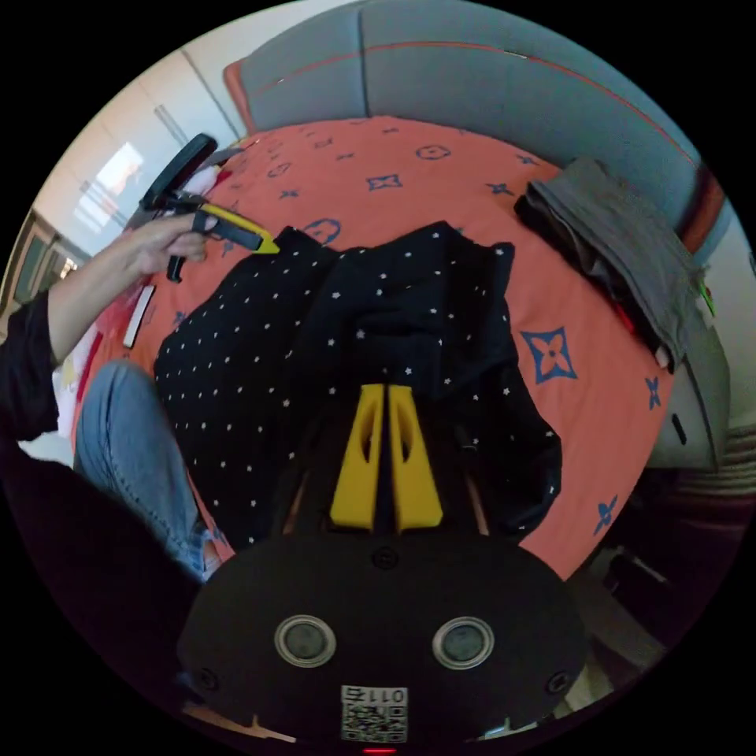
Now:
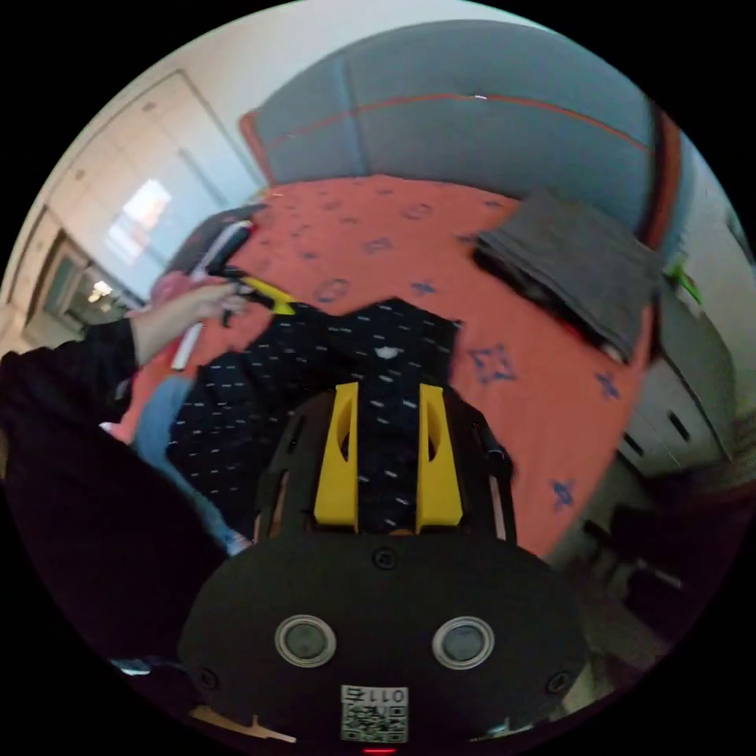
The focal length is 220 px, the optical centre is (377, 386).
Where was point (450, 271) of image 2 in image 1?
[486, 222]
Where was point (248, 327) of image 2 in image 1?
[206, 281]
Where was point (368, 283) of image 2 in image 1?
[372, 224]
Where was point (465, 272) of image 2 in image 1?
[505, 225]
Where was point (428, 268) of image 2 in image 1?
[457, 214]
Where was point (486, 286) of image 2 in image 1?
[533, 248]
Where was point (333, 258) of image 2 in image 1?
[323, 195]
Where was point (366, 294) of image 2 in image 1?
[371, 238]
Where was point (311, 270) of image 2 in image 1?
[293, 209]
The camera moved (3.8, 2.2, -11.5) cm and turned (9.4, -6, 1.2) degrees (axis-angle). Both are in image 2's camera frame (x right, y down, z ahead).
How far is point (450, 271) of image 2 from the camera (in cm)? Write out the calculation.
Same point in image 1: (486, 222)
Lens distortion: too large to triangulate
Estimated depth ≈ 37.4 cm
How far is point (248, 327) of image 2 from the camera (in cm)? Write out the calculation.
Same point in image 1: (206, 281)
Lens distortion: too large to triangulate
Estimated depth ≈ 48.2 cm
